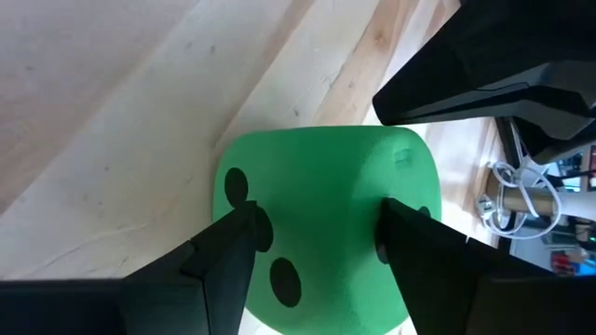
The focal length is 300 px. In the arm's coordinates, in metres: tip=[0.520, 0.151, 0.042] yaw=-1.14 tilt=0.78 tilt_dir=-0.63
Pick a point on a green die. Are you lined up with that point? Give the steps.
Green die: pixel (319, 172)
Spot straight below the gripper: (326, 217)
Error right in the image ≈ -0.011 m
Error up in the image ≈ 0.017 m
Image right, in the arm's axes = (cos(yaw), sin(yaw)) = (cos(-1.14), sin(-1.14)) = (0.418, -0.909)
Image up, in the arm's axes = (-sin(yaw), cos(yaw)) = (0.909, 0.418)
Move = error right × image right + error up × image up = -0.011 × (0.418, -0.909) + 0.017 × (0.909, 0.418) = (0.011, 0.017) m
Goal = tip + move = (0.520, 0.151) + (0.011, 0.017) = (0.531, 0.168) m
Length of the move = √(0.011² + 0.017²) = 0.02025 m
Lined up (within 0.02 m)? 0.02025 ≥ 0.02, so no
